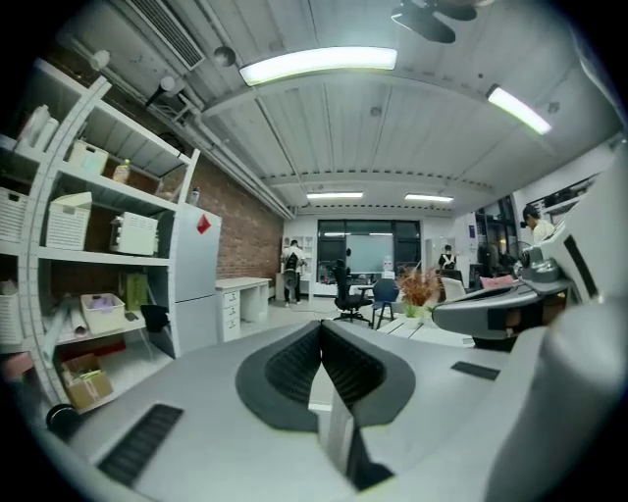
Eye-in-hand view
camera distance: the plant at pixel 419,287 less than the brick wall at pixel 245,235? Yes
